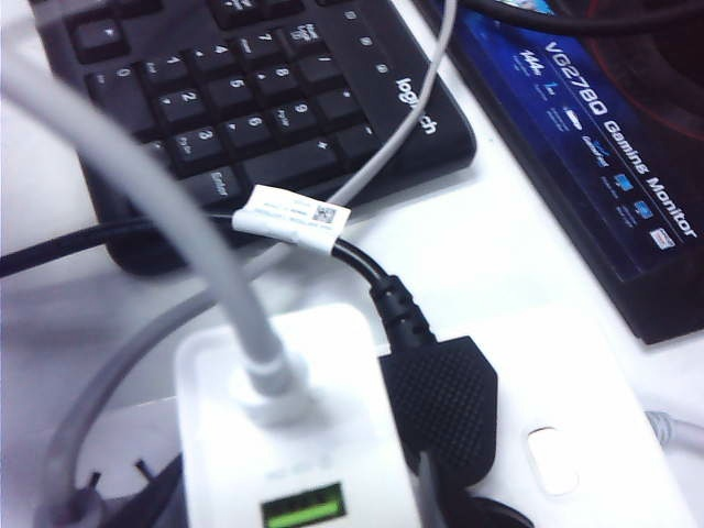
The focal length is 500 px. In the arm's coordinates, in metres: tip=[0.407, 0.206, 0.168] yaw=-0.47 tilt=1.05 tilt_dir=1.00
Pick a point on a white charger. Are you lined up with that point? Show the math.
White charger: at (326, 466)
Spot straight below the gripper: (311, 456)
Offset right in the image ≈ 0.000 m
Offset up in the image ≈ -0.003 m
Image right, in the arm's axes = (cos(yaw), sin(yaw)) = (cos(-0.47), sin(-0.47)) = (0.892, -0.453)
Image up, in the arm's axes = (-sin(yaw), cos(yaw)) = (0.453, 0.892)
Move = offset right · image right + offset up · image up = 0.000 · (0.892, -0.453) + (-0.003) · (0.453, 0.892) = (-0.001, -0.003) m
Target = tip + move = (0.407, 0.206) + (-0.001, -0.003) = (0.406, 0.203) m
Length of the move = √((-0.001)² + (-0.003)²) = 0.003 m
Lined up (within 0.02 m)? 0.003 < 0.02, so yes
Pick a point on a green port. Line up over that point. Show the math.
Green port: at (319, 505)
Spot straight below the gripper: (311, 456)
Offset right in the image ≈ 0.000 m
Offset up in the image ≈ -0.009 m
Image right, in the arm's axes = (cos(yaw), sin(yaw)) = (cos(-0.47), sin(-0.47)) = (0.892, -0.453)
Image up, in the arm's axes = (-sin(yaw), cos(yaw)) = (0.453, 0.892)
Move = offset right · image right + offset up · image up = 0.000 · (0.892, -0.453) + (-0.009) · (0.453, 0.892) = (-0.004, -0.008) m
Target = tip + move = (0.407, 0.206) + (-0.004, -0.008) = (0.403, 0.198) m
Length of the move = √((-0.004)² + (-0.008)²) = 0.009 m
Lined up already (within 0.02 m)? 0.009 < 0.02, so yes
